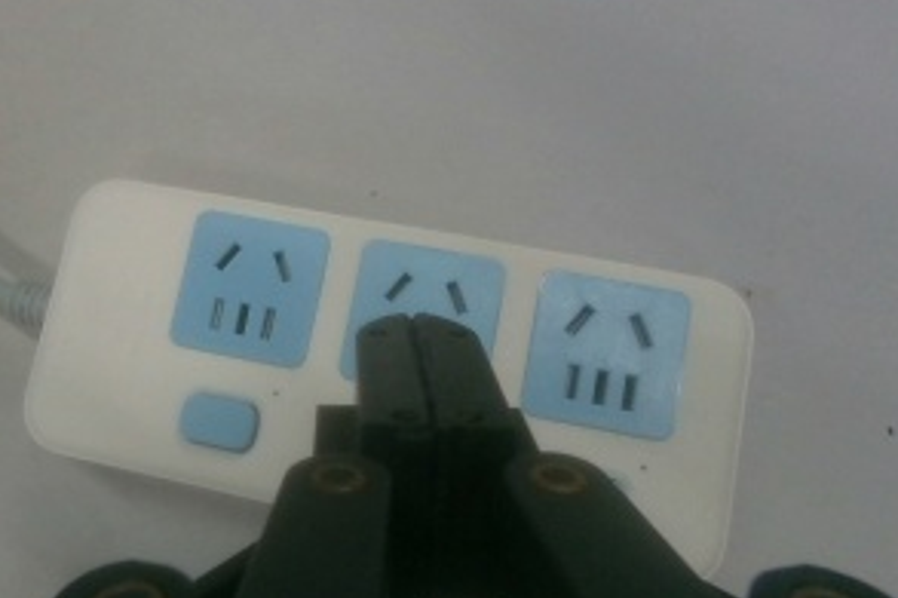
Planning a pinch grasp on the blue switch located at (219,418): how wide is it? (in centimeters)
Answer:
1.1
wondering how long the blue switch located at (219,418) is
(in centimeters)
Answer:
1.8
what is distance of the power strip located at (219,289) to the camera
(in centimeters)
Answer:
16.0
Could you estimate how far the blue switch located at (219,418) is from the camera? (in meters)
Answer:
0.153
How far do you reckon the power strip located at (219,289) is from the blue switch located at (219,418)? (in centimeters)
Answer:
3.1
